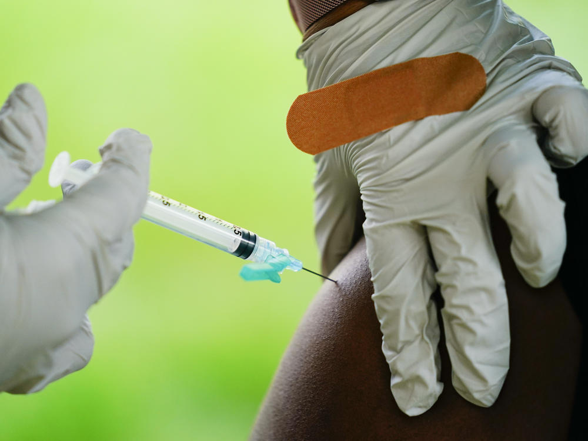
In the real world, how long is the tan bandage on arm? Roughly is fine.
7 cm
How much is the width of the tan bandage on arm? Roughly is fine.
2 cm
Tell me the distance from the camera to the tan bandage on arm. Roughly is fine.
26 cm
